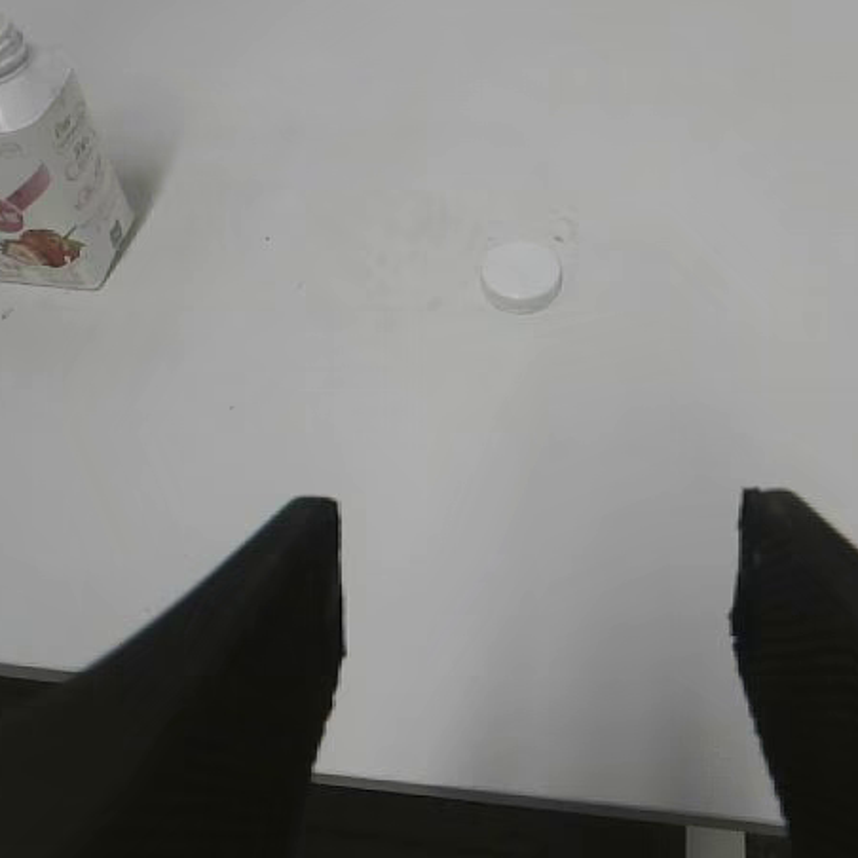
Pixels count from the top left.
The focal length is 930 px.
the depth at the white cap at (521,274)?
42.8 cm.
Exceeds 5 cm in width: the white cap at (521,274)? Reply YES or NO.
NO
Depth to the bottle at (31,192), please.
Maybe 38.0 cm.
